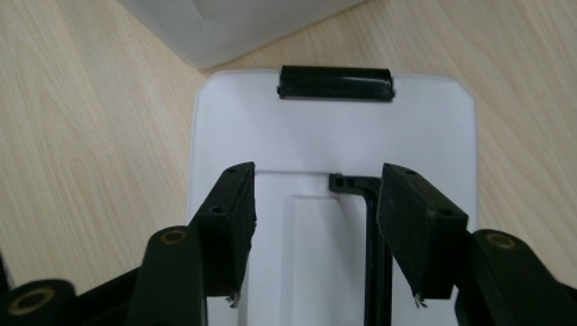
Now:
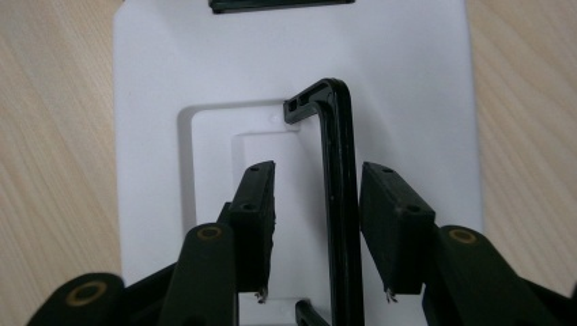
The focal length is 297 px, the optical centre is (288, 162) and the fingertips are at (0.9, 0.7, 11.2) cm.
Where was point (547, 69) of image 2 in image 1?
[533, 161]
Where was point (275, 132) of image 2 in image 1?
[320, 197]
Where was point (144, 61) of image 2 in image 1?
[220, 129]
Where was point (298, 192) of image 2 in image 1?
[339, 250]
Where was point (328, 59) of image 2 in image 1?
[367, 143]
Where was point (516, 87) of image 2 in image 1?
[509, 173]
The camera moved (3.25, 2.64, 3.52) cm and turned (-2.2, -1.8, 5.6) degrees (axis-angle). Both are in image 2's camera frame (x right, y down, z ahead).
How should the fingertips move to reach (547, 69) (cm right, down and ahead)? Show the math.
Same point in image 1: (533, 161)
Lens distortion: small
Corrected for the turn = (533, 161) rotated by (2.2, 1.8, -5.6) degrees = (548, 124)
Disparity in y = 124 - 69 = 55 px
Pixels from centre = 124 - 162 = -38 px
Depth = (focal length * move down - pixels from centre * move ahead) / disparity = (297 * 2.64 - (-38) * 3.52) / 55 = (784.08 - (-133.76)) / 55 = 917.84 / 55 = 16.7 cm
Right of the camera ~ 14.8 cm
Down from the camera ~ -5.3 cm
Offset = (right, down, depth) - fingertips = (14.8, -5.3, 16.7) - (0.9, 0.7, 11.2) = (13.9, -6.0, 5.5) cm
Is that point where the fingertips would close? no
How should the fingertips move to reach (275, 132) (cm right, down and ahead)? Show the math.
Same point in image 1: (320, 197)
Lens distortion: small
Corrected for the turn = (320, 197) rotated by (2.2, 1.8, -5.6) degrees = (332, 182)
Disparity in x = 332 - 275 = 57 px
Pixels from centre = 332 - 288 = 44 px
Depth = (focal length * move right - pixels from centre * move ahead) / disparity = (297 * 3.25 - 44 * 3.52) / 57 = (965.25 - 154.88) / 57 = 810.37 / 57 = 14.2 cm
Right of the camera = (x - centre x) * depth / focal length = (275 - 288) * 14.2 / 297 = -0.6 cm
Down from the camera = (y - centre y) * depth / focal length = (132 - 162) * 14.2 / 297 = -1.4 cm
Offset = (right, down, depth) - fingertips = (-0.6, -1.4, 14.2) - (0.9, 0.7, 11.2) = (-1.5, -2.1, 3.0) cm
Is that point where the fingertips would close? no
